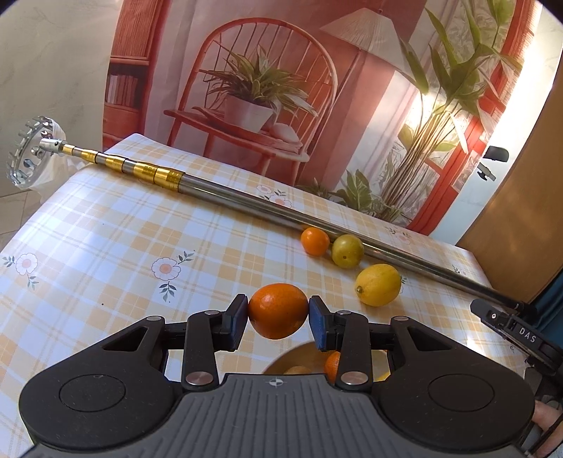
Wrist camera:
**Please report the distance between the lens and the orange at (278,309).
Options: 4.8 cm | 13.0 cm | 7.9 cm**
13.0 cm

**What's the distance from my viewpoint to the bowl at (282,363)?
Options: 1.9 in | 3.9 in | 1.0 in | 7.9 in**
7.9 in

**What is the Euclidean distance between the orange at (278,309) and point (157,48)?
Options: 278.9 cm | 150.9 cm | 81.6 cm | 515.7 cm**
81.6 cm

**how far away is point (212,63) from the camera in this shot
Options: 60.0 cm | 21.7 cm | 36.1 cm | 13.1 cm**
60.0 cm

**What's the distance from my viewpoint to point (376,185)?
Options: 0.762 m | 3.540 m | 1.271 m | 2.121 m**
0.762 m

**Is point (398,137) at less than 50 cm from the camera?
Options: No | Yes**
No

